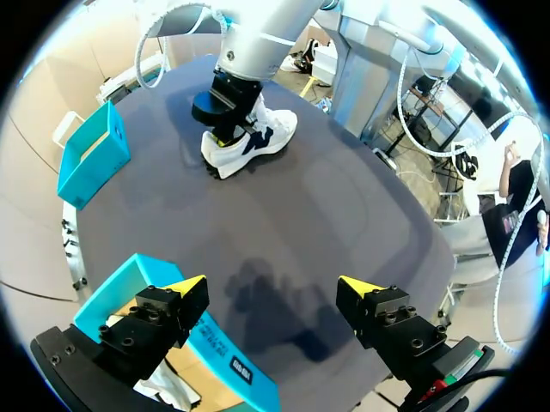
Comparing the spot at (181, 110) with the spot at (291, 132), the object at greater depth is the spot at (181, 110).
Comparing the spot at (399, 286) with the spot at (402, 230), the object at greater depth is the spot at (402, 230).
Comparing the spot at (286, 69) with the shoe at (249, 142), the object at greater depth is the spot at (286, 69).
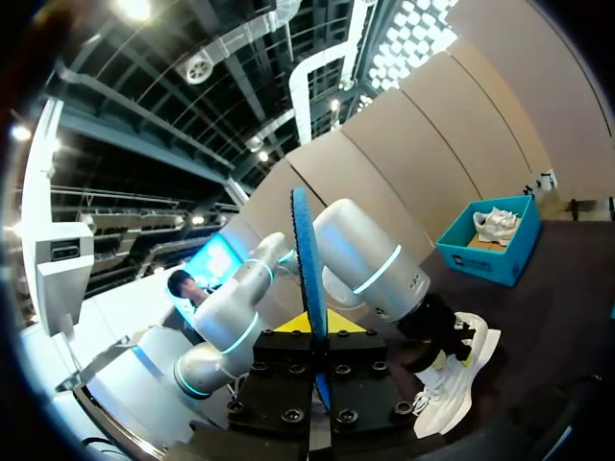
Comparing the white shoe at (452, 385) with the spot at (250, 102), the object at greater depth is the spot at (250, 102).
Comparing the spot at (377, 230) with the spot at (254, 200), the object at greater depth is the spot at (254, 200).
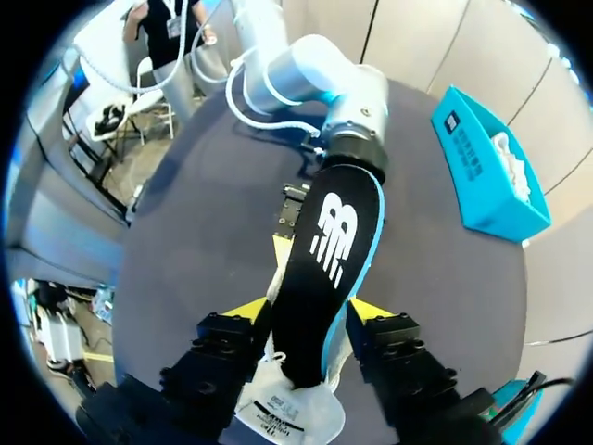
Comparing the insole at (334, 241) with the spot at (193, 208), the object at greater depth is the spot at (193, 208).
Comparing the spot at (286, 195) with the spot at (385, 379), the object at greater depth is the spot at (286, 195).
